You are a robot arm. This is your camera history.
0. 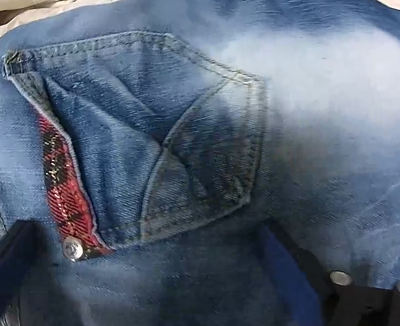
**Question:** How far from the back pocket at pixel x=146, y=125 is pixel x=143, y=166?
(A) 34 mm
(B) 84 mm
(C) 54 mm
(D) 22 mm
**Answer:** (D)

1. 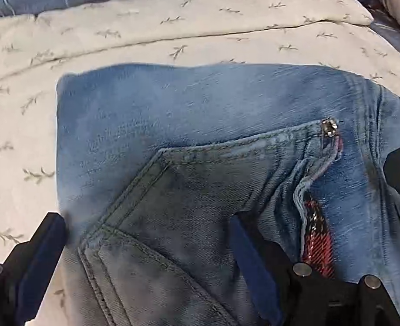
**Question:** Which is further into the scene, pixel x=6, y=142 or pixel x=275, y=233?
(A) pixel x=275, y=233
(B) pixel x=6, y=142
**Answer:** (B)

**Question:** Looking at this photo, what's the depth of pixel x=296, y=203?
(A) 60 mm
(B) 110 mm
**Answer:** (B)

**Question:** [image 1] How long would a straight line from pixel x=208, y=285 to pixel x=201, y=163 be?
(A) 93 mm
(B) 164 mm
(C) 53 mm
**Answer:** (C)

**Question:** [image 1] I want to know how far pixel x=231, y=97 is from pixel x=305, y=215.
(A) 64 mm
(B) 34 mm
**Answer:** (A)

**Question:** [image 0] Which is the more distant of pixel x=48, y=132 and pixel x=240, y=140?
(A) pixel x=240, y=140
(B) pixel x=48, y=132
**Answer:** (A)

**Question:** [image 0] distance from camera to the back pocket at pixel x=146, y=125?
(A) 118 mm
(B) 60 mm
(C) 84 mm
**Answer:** (A)

